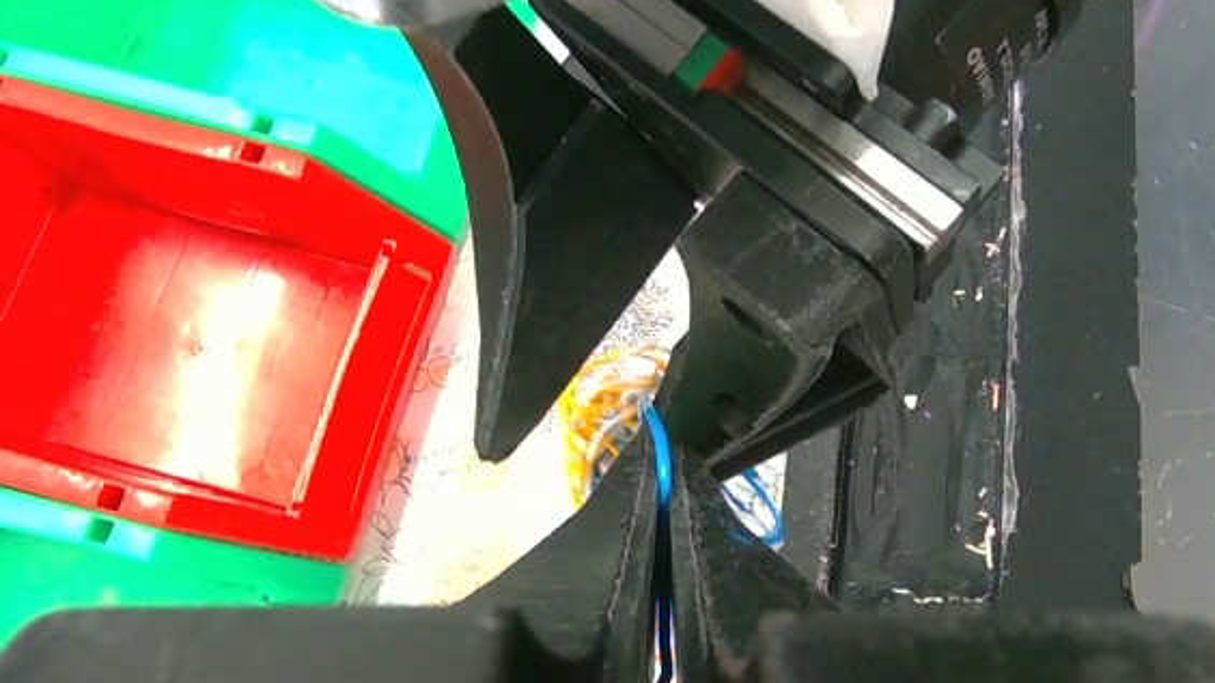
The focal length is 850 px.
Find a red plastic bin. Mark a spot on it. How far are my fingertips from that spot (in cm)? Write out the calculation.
Where the fingertips would meet: at (664, 465), depth ≈ 14.9 cm
Red plastic bin: at (218, 311), depth ≈ 33.2 cm
Forward = object depth - fingertip depth = 33.2 - 14.9 = 18.3 cm
Right of the fingertips ≈ -17.8 cm
Down from the fingertips ≈ -3.9 cm
Distance = √(forward² + right² + down²) = √(18.3² + (-17.8)² + (-3.9)²) = 25.8 cm
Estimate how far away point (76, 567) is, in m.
0.245
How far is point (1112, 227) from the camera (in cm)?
36.3
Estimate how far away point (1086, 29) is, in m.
0.386
